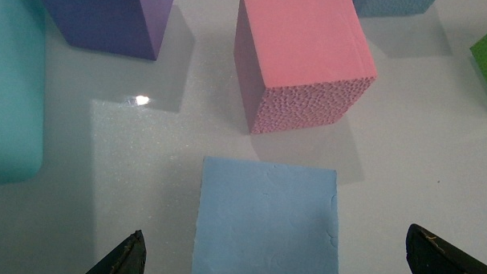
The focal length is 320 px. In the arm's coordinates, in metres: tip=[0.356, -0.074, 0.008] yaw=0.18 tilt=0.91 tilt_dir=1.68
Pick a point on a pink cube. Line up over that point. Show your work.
Pink cube: pixel (302, 52)
Where the gripper would land: (252, 239)
Gap right in the image ≈ 0.024 m
Gap up in the image ≈ 0.089 m
Image right, in the arm's axes = (cos(yaw), sin(yaw)) = (cos(0.18), sin(0.18)) = (0.984, 0.179)
Image up, in the arm's axes = (-sin(yaw), cos(yaw)) = (-0.179, 0.984)
Move = gap right × image right + gap up × image up = 0.024 × (0.984, 0.179) + 0.089 × (-0.179, 0.984) = (0.008, 0.092) m
New position = tip + move = (0.356, -0.074) + (0.008, 0.092) = (0.364, 0.018) m
Length of the move = √(0.008² + 0.092²) = 0.092 m
Lined up to begin with (within 0.02 m)? 0.092 ≥ 0.02, so no
